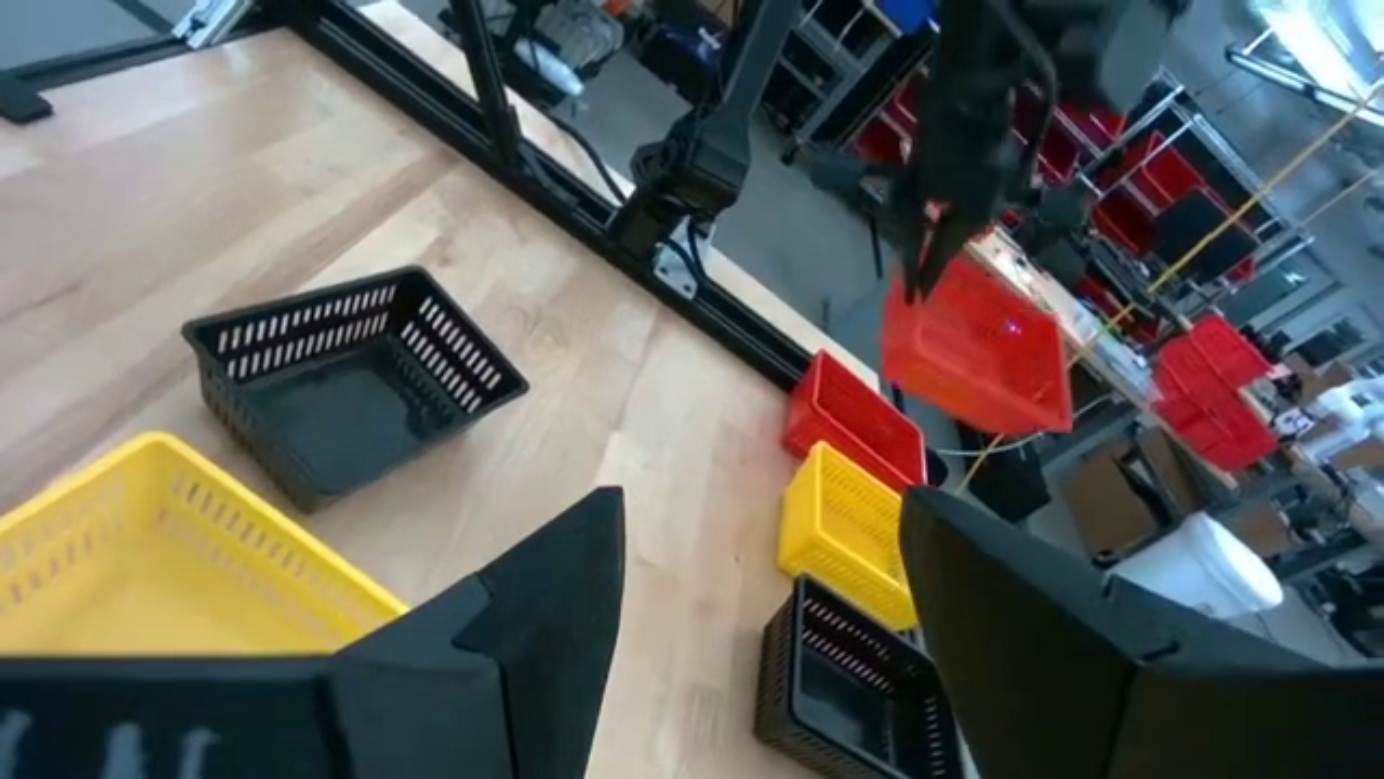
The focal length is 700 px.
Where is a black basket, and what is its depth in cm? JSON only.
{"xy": [353, 371], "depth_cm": 43.2}
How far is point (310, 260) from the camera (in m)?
0.464
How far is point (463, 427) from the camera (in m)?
0.399
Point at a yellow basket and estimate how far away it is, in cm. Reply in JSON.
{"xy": [156, 565], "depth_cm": 30.5}
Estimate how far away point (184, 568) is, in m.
0.309
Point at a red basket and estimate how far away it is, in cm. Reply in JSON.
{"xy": [974, 342], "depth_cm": 55.1}
